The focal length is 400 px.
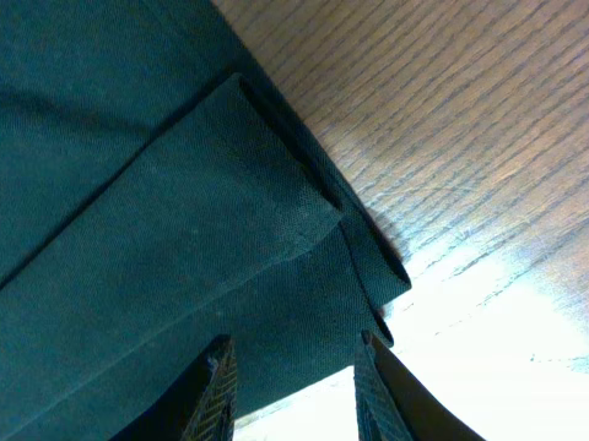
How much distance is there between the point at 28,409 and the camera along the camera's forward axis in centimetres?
21.1

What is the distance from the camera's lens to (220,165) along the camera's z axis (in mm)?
155

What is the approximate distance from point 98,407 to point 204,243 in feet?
0.372

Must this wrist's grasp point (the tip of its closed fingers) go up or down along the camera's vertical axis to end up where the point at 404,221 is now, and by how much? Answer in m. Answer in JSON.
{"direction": "up", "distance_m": 0.034}

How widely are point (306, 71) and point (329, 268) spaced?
0.076 metres

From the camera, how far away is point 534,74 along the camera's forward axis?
0.428 feet

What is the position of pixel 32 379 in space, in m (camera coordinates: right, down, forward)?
(-0.136, 0.082, 0.204)

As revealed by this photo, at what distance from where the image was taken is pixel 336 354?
0.172 m

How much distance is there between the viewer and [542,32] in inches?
4.98

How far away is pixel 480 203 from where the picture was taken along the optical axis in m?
0.145

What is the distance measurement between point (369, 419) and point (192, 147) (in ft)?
0.376

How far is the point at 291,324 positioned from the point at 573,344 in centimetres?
11.2

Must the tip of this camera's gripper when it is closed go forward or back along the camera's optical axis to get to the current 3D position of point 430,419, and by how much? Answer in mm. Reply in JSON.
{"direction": "back", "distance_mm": 38}

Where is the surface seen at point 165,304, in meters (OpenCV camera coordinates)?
(-0.058, 0.038, 0.178)

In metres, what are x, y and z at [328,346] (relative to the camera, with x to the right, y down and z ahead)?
(0.015, 0.054, 0.172)

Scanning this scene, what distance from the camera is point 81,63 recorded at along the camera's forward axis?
151 millimetres

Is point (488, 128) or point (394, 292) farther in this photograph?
point (394, 292)

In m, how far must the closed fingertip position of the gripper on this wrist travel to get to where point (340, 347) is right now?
0.081

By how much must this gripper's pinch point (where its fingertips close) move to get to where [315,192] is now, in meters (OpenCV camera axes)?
(0.009, -0.045, 0.056)

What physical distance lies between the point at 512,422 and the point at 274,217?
0.134 m

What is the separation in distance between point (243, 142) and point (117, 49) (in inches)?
2.32

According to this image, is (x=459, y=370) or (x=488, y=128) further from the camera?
(x=459, y=370)

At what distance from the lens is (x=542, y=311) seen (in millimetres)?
153

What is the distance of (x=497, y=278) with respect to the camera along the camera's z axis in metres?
0.152
